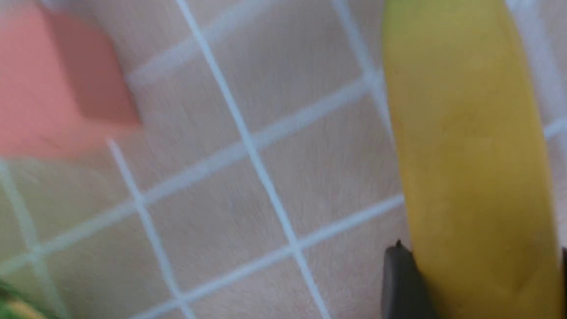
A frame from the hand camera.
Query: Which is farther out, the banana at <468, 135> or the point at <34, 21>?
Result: the point at <34, 21>
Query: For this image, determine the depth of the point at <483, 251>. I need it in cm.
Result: roughly 8.5 cm
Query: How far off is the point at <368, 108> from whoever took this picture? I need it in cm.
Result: roughly 16.7 cm
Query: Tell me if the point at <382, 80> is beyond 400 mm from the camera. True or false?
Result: false
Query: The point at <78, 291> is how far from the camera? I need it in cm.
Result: roughly 19.3 cm
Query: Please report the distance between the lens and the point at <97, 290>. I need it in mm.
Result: roughly 192 mm
